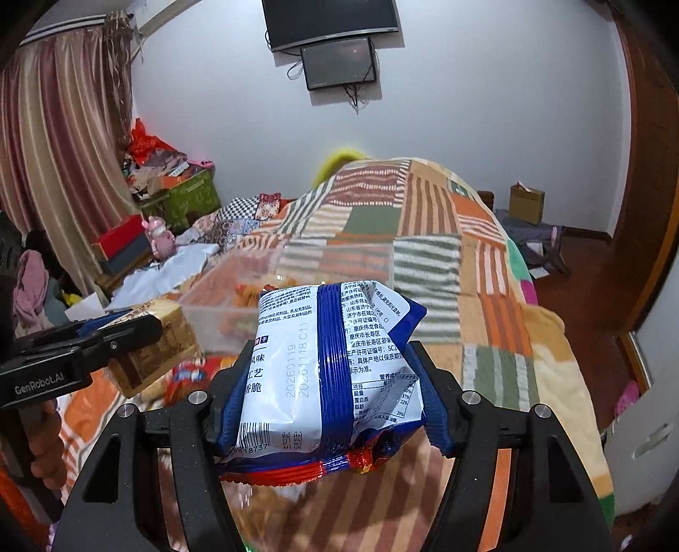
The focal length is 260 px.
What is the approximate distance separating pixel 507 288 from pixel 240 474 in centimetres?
45.6

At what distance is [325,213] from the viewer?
22.71 inches

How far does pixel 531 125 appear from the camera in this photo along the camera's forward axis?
102.3 centimetres

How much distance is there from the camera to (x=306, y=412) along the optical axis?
0.08 m

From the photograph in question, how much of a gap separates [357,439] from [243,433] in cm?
3.9

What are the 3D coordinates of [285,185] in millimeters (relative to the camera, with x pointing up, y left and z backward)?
(661, 319, -1693)

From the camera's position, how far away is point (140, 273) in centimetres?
85.9

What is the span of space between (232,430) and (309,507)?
152 millimetres

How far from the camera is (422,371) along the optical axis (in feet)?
0.29

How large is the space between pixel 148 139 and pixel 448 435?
95.39 inches

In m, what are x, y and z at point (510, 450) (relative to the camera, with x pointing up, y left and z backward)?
(-0.144, -0.153, -0.151)

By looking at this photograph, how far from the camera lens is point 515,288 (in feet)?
1.26

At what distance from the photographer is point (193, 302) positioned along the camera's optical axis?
309 mm

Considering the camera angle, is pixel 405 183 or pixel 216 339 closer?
pixel 216 339

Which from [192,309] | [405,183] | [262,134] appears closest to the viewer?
[192,309]

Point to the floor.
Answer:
[582, 276]

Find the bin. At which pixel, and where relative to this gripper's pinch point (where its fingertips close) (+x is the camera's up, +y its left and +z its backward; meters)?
(221, 314), offset (0.001, 0.124, -0.142)

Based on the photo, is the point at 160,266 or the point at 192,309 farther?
the point at 160,266

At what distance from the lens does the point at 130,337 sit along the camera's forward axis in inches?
4.71
